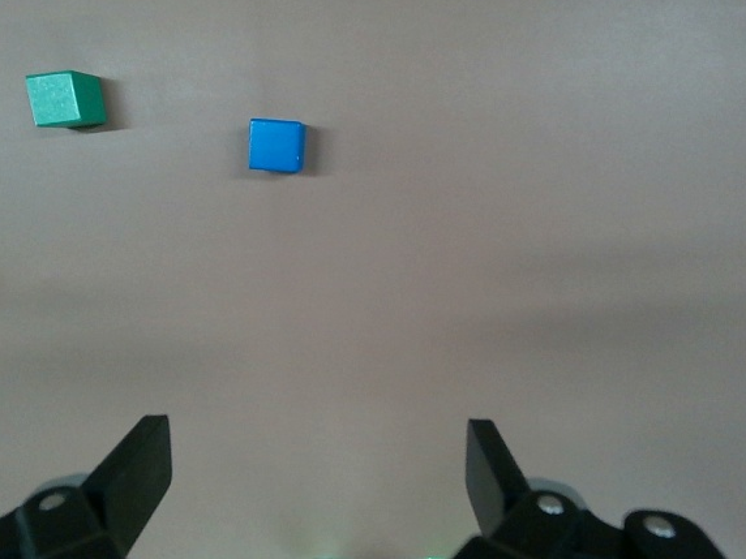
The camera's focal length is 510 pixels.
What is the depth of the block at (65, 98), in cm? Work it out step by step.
Physical size ≈ 5.4 cm
Opposite edges: (62, 70), (69, 126)
Apparent size = √((69 - 62)² + (126 - 70)²) = 56 px
Depth = focal length · physical size / apparent size = 510 · 5.4 / 56 = 49.2 cm
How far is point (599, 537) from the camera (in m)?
0.101
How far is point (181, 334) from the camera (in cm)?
58.9
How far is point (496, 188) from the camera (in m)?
0.540
